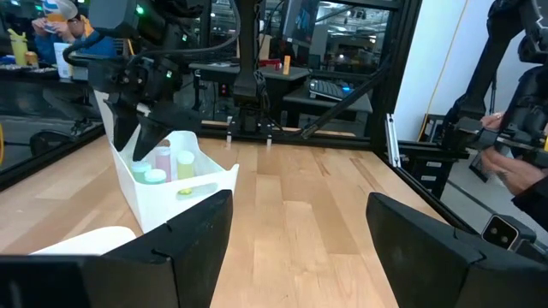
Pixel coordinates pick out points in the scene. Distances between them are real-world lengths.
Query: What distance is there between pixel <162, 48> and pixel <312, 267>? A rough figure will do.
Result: About 349 millimeters.
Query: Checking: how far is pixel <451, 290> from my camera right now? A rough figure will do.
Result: About 62 millimeters.
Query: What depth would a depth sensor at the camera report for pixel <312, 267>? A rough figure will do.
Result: About 336 millimeters.
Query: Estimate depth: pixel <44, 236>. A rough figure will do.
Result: About 335 millimeters.
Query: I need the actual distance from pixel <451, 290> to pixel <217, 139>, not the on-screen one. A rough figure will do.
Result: About 707 millimeters.
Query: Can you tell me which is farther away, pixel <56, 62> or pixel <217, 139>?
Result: Pixel <56, 62>.
